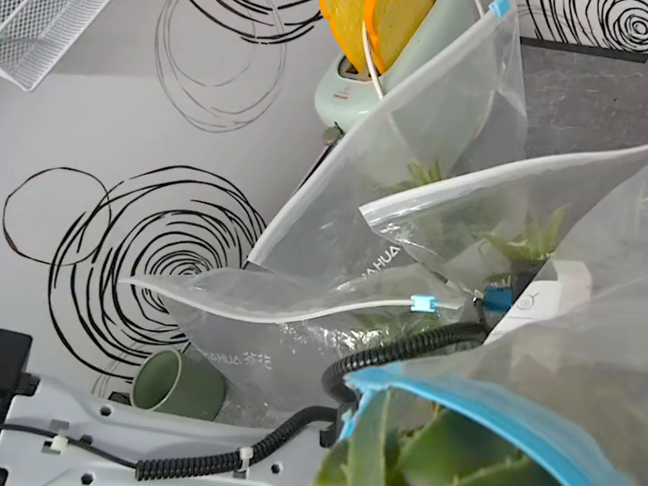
the spot at pixel [48, 436] distance to camera: 31.8 cm.
distance camera to the spot at pixel [61, 215]: 79.5 cm.
camera-to-spot at pixel [234, 129] distance: 89.8 cm.
closer to viewer the spot at pixel [408, 141] vs the spot at pixel [223, 75]: The spot at pixel [408, 141].
